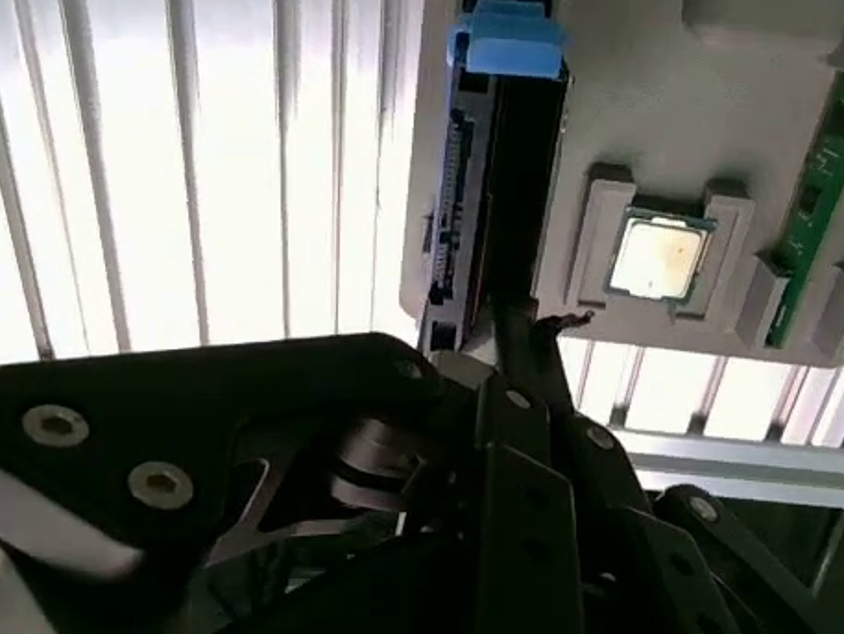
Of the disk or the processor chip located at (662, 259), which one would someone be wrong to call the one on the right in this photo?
the disk
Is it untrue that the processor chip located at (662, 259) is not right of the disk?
yes
